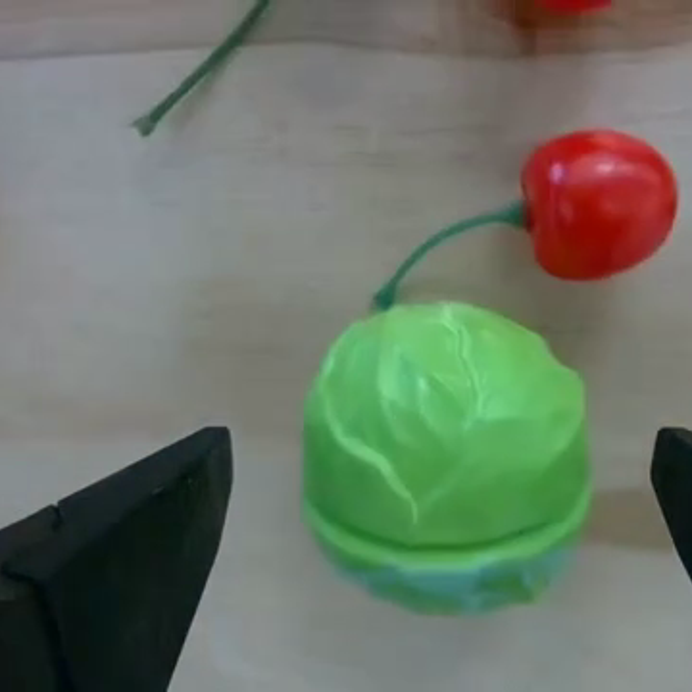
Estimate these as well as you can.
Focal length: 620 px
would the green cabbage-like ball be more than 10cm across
no
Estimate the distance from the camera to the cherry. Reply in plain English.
9.9cm from the camera.
